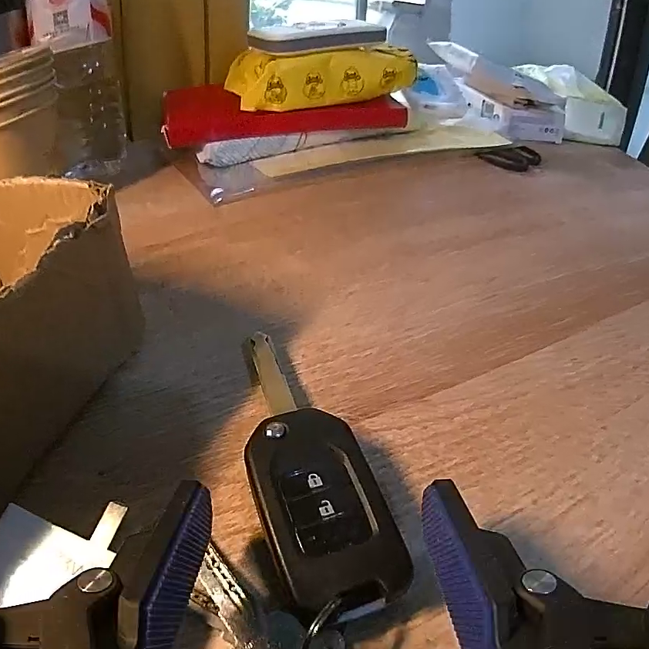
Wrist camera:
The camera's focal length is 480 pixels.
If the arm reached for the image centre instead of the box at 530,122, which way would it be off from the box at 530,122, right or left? left
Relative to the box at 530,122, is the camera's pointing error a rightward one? no
